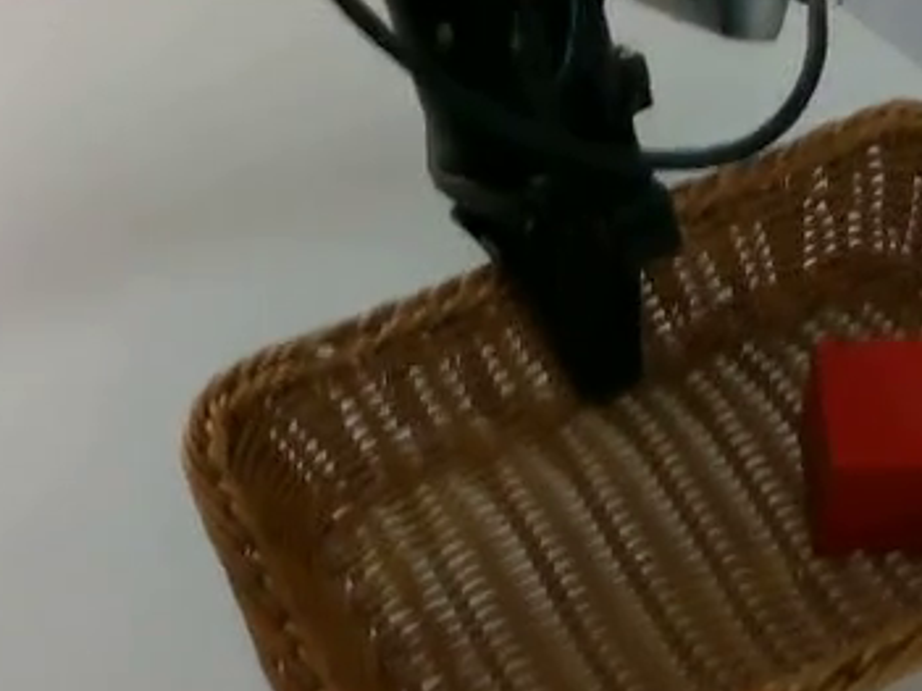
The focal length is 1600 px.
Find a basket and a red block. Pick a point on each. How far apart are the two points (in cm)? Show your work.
Basket: at (537, 610), depth ≈ 58.4 cm
Red block: at (899, 440), depth ≈ 55.9 cm
Difference across the image ≈ 14.2 cm
Depth difference = 58.4 − 55.9 = 2.5 cm
Straight-line distance = √(difference across the image² + depth difference²) = √(14.2² + 2.5²) = 14.4 cm
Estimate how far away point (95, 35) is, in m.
0.821
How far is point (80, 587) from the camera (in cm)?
58.7
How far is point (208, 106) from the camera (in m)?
0.792
